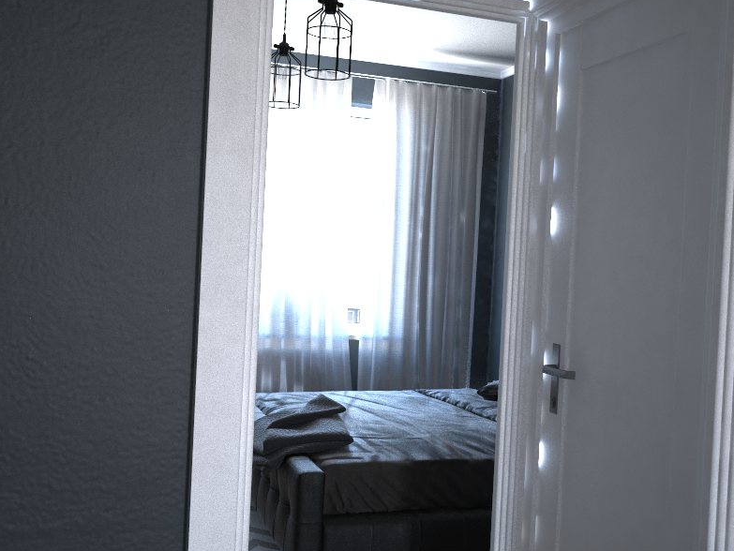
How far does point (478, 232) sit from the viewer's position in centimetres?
679

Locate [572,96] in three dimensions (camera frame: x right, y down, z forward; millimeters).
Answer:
(613, -533, 2464)

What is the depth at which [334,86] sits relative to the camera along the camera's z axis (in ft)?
20.2

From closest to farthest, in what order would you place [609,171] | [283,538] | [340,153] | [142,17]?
[142,17], [609,171], [283,538], [340,153]

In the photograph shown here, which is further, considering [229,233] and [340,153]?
[340,153]

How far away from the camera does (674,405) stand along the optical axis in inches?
77.6

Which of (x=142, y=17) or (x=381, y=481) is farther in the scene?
(x=381, y=481)

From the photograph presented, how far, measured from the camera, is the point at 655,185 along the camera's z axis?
6.85ft

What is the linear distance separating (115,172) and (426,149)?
17.0ft

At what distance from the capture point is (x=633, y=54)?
7.21 feet

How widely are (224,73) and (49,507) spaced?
0.75 meters

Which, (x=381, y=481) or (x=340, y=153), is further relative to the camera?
(x=340, y=153)

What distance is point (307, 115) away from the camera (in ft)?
20.0

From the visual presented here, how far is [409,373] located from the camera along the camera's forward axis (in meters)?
6.36

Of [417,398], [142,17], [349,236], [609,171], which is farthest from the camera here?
[349,236]

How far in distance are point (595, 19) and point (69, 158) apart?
163 centimetres

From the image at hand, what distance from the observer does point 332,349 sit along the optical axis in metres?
6.14

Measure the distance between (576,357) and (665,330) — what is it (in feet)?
1.32

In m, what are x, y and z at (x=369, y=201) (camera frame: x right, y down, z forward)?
(0.02, -0.55, 6.26)

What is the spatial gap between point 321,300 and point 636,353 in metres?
4.09

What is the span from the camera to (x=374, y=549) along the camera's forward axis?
3.34 m

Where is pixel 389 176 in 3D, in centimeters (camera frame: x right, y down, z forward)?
(17, -75, 626)

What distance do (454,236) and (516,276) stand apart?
152 inches
